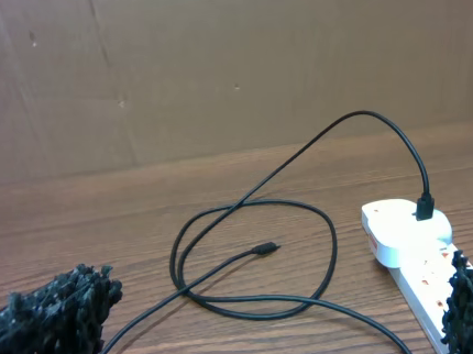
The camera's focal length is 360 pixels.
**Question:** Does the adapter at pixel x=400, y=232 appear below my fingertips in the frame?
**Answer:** no

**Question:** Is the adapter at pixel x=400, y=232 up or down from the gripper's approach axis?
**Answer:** down

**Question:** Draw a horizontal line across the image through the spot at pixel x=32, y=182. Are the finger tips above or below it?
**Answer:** below

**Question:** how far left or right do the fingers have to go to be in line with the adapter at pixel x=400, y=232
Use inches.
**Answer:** right 4.0 inches

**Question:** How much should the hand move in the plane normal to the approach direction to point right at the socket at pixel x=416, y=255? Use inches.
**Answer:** right 4.5 inches, down 5.3 inches

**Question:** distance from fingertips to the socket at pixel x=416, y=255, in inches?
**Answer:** 9.7 inches

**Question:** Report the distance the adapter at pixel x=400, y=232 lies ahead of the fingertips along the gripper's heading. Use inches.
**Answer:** 7.2 inches

